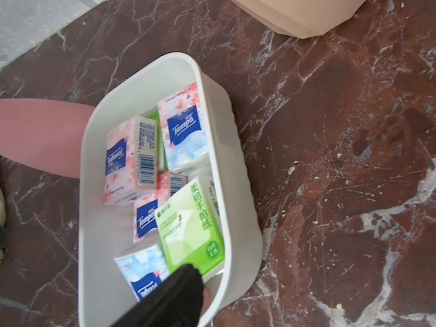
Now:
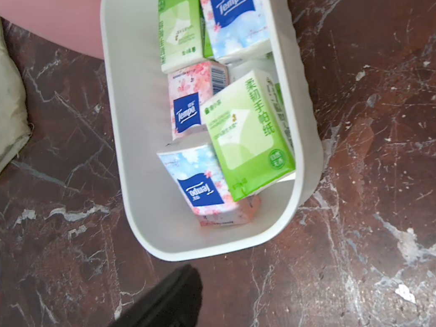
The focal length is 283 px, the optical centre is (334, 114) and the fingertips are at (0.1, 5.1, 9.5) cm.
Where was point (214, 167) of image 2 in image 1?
[162, 266]
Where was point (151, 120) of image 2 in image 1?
[117, 229]
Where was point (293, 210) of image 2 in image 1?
[224, 295]
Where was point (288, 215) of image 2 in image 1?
[218, 300]
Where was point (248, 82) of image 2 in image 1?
[192, 186]
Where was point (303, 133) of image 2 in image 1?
[235, 224]
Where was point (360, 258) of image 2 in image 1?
out of view
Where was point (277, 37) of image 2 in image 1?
[213, 149]
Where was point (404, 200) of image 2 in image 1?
[332, 277]
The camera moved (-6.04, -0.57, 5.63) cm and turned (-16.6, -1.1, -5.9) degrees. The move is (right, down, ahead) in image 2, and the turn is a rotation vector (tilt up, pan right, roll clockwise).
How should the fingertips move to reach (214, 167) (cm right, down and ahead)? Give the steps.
Match in image 1: (162, 266)
Lens distortion: small
Corrected for the turn = (162, 266) rotated by (16.6, 1.1, 5.9) degrees = (176, 156)
Parallax in x = 176 − 214 = -38 px
Pixels from centre = 176 − 334 = -158 px
Depth = (focal length × move right − pixels from centre × move ahead) ÷ parallax = (283 × (-6.04) − (-158) × 5.63) ÷ (-38) = (-1709.32 − (-889.54)) ÷ (-38) = -819.78 ÷ (-38) = 21.6 cm
Right of the camera ≈ -9.2 cm
Down from the camera ≈ 3.8 cm
Offset = (right, down, depth) − fingertips = (-9.2, 3.8, 21.6) − (0.1, 5.1, 9.5) = (-9.3, -1.3, 12.1) cm
Between the fingers? no
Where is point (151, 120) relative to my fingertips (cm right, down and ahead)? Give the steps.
Match in image 1: (117, 229)
Lens distortion: small, but non-square pixels can throw off triangulation
Estimated depth ≈ 26.2 cm
Right of the camera = (x − centre x) × depth ÷ focal length = (151 − 334) × 26.2 ÷ 283 = -16.9 cm
Down from the camera = (y − centre y) × depth ÷ focal length = (120 − 114) × 26.2 ÷ 283 = 0.6 cm
Offset = (right, down, depth) − fingertips = (-16.9, 0.6, 26.2) − (0.1, 5.1, 9.5) = (-17.0, -4.5, 16.7) cm
Between the fingers? no
